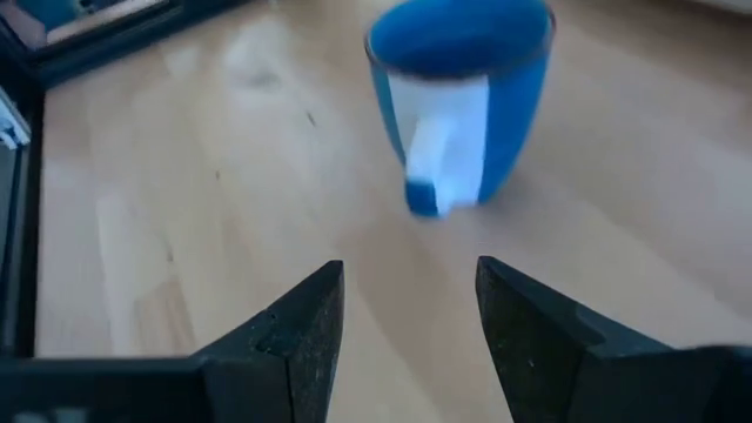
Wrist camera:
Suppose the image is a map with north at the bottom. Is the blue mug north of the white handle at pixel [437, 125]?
No
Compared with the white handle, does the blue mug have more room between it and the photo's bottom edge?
Yes
